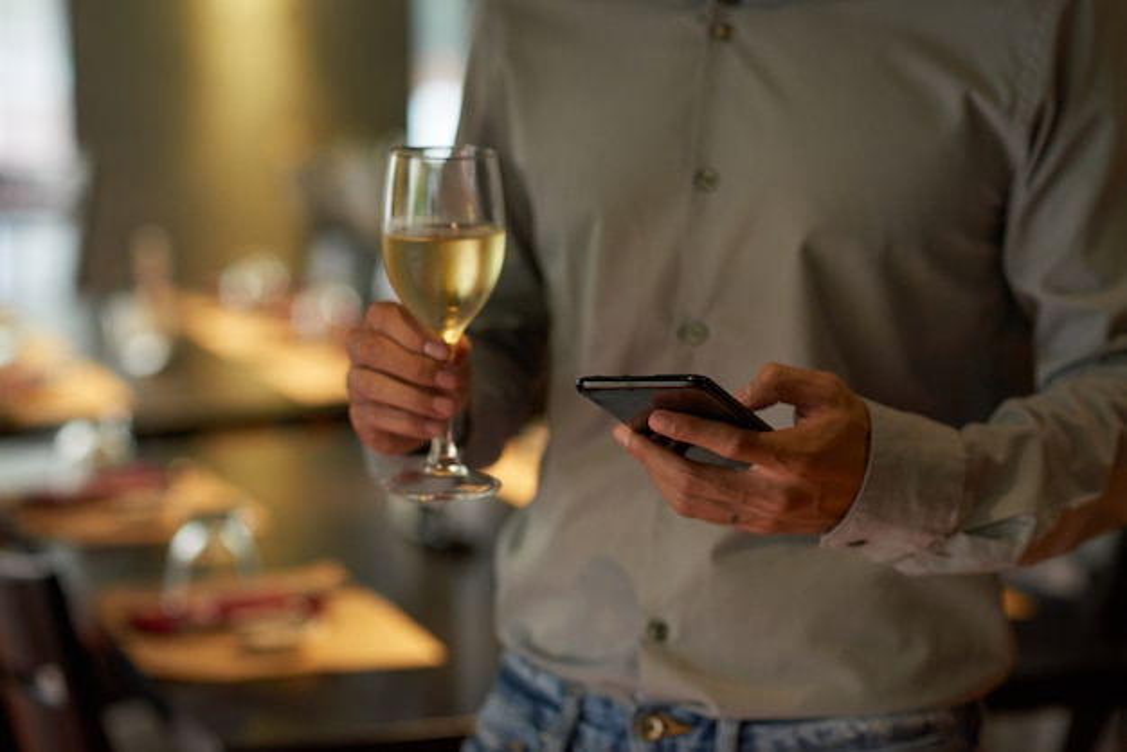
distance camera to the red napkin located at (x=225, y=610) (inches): 97
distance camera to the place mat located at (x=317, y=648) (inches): 94
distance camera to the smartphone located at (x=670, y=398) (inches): 55
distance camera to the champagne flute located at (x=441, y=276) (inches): 60
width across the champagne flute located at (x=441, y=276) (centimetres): 7
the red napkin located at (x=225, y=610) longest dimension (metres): 0.20
